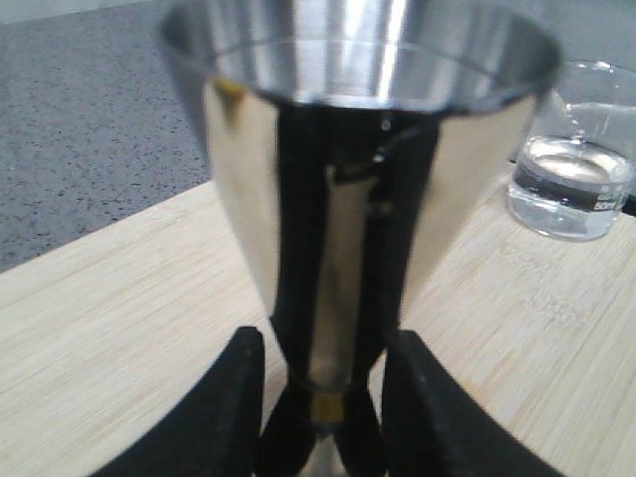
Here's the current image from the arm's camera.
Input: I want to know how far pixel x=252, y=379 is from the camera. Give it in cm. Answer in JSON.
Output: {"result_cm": 9.7}
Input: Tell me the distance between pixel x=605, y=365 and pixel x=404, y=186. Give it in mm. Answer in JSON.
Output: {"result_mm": 90}
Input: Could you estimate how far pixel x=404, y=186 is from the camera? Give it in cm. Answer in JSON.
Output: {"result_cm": 15.4}
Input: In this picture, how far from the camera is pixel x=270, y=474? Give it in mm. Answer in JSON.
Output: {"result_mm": 121}
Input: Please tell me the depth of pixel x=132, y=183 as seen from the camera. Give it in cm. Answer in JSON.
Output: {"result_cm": 27.9}
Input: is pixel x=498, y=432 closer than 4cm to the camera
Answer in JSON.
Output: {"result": false}
